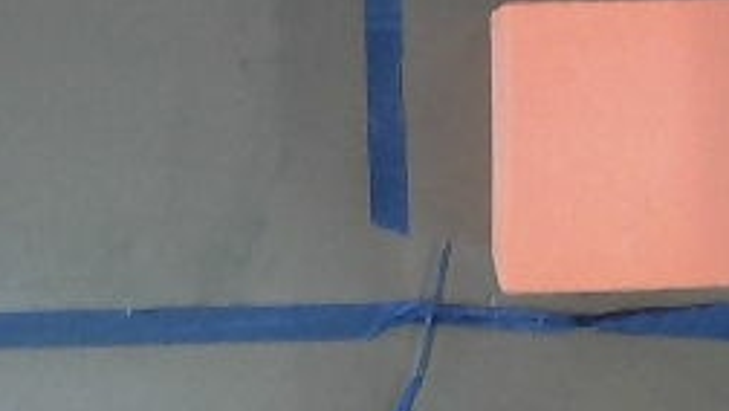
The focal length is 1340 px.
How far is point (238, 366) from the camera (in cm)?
35.5
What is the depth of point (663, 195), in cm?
29.0
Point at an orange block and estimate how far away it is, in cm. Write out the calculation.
Location: (632, 175)
Edge pixels: (632, 1), (632, 287)
Size in pixels = 287 − 1 = 286 px
Real size ≈ 6.2 cm
Depth = focal length × real size ÷ size in pixels = 1340 × 6.2 ÷ 286 = 29.0 cm
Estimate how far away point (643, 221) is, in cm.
29.0
